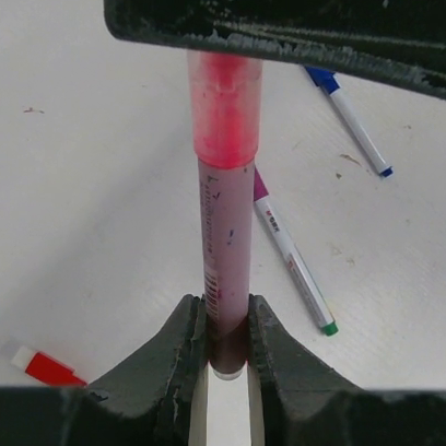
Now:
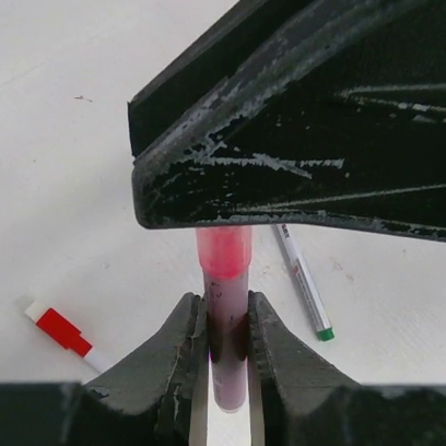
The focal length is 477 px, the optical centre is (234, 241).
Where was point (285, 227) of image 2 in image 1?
[274, 221]
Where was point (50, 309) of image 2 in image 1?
[38, 354]
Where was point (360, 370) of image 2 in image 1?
[368, 357]
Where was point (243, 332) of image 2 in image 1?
on the gripper
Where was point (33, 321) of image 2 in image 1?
[21, 370]
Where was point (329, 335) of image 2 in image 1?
[332, 329]
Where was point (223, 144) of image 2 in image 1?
moved
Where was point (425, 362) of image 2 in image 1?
[437, 337]
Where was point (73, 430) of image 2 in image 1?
on the gripper
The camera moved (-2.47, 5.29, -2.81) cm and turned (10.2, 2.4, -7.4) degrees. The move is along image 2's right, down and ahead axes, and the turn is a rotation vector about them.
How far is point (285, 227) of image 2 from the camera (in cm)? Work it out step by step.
In image 1: (274, 221)
Lens distortion: small
Without the rotation = (274, 221) rotated by (-10.2, -2.4, 7.4) degrees = (251, 310)
Shift in y = 310 − 227 = 83 px
Pixels from centre = 310 − 241 = 69 px
Depth = (focal length × move down − pixels from centre × move ahead) ÷ shift = (477 × 5.29 − 69 × (-2.81)) ÷ 83 = (2523.33 − (-193.89)) ÷ 83 = 2717.22 ÷ 83 = 32.7 cm
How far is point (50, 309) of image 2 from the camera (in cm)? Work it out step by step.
In image 1: (38, 354)
Lens distortion: small
Without the rotation = (38, 354) rotated by (-10.2, -2.4, 7.4) degrees = (-18, 421)
Shift in y = 421 − 309 = 112 px
Pixels from centre = 421 − 241 = 180 px
Depth = (focal length × move down − pixels from centre × move ahead) ÷ shift = (477 × 5.29 − 180 × (-2.81)) ÷ 112 = (2523.33 − (-505.8)) ÷ 112 = 3029.13 ÷ 112 = 27.0 cm
